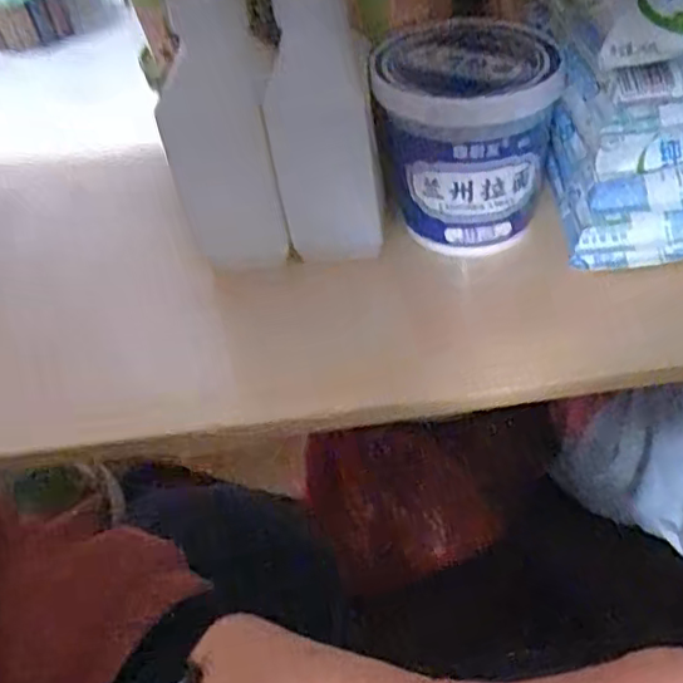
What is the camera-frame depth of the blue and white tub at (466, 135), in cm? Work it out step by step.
Edges: (466, 16), (466, 254)
True span across the view ≈ 15.1 cm
Apparent span = 254 − 16 = 238 px
Focal length ≈ 760 px
Depth = focal length × true span ÷ apparent span = 760 × 15.1 ÷ 238 = 48.2 cm
